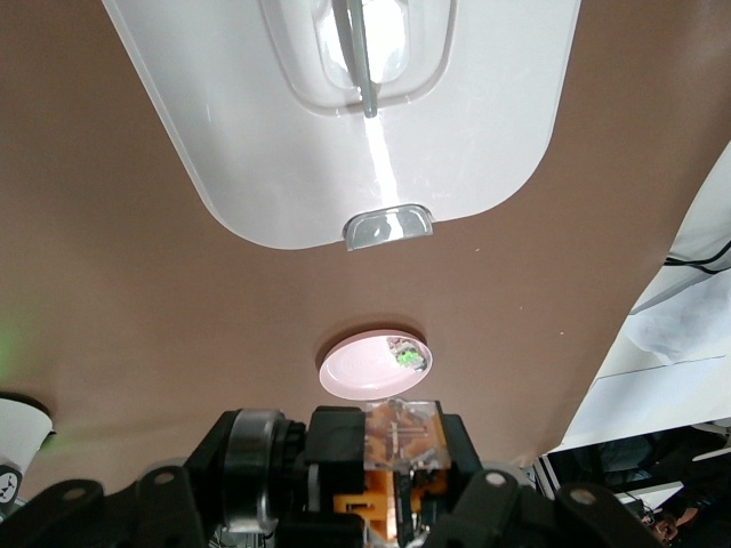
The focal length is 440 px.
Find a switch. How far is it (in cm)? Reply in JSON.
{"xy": [398, 448], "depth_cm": 11.7}
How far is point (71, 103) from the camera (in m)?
0.370
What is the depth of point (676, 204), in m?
0.576
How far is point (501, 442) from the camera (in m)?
1.090
